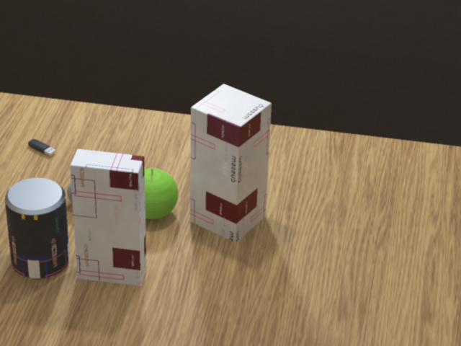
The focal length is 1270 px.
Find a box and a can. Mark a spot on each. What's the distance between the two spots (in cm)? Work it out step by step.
Box: pixel (109, 216), depth ≈ 153.8 cm
Can: pixel (37, 228), depth ≈ 155.1 cm
Difference in the image plane ≈ 8.9 cm
Depth difference = 155.1 - 153.8 = 1.3 cm
Distance = √(difference in the image plane² + depth difference²) = √(8.9² + 1.3²) = 9.0 cm
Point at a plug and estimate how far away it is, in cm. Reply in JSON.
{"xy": [41, 147], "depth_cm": 182.1}
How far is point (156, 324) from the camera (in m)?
1.541
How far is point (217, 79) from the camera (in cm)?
215.2
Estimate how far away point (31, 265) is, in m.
1.586
